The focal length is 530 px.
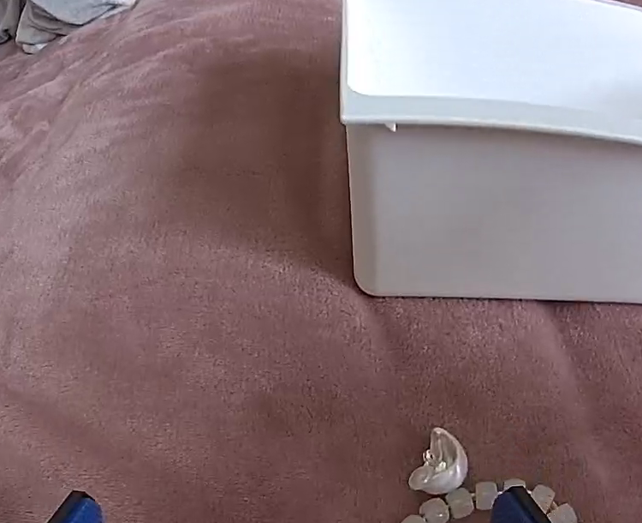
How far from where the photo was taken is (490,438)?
0.599 feet

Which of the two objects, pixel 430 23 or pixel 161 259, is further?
pixel 430 23

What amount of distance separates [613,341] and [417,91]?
0.193 metres

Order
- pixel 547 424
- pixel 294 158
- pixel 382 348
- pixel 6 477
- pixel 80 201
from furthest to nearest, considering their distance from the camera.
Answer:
pixel 294 158 → pixel 80 201 → pixel 382 348 → pixel 547 424 → pixel 6 477

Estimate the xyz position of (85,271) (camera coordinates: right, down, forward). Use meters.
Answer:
(-0.104, 0.002, 0.217)

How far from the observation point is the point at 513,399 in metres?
0.193

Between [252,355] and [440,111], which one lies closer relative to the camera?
[440,111]

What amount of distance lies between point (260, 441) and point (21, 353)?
105mm

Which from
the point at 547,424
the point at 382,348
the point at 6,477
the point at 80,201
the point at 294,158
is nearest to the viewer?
the point at 6,477

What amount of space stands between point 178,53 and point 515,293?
0.308 meters

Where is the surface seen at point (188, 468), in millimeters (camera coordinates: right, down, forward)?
(-44, 67, 160)

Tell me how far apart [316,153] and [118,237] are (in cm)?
11.9

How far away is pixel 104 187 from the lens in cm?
26.3

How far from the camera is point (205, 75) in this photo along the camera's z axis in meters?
0.354

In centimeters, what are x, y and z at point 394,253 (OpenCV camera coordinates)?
(2.9, -0.4, 21.0)

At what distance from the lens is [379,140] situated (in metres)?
0.169

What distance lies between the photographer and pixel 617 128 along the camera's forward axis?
5.90 inches

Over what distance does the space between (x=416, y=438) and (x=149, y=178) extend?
185 millimetres

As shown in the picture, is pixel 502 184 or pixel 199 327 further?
pixel 199 327

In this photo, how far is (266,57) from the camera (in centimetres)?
38.0

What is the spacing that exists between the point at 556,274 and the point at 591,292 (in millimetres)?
25

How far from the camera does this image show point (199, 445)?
0.167 metres

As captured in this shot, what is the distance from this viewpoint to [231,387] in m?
0.185
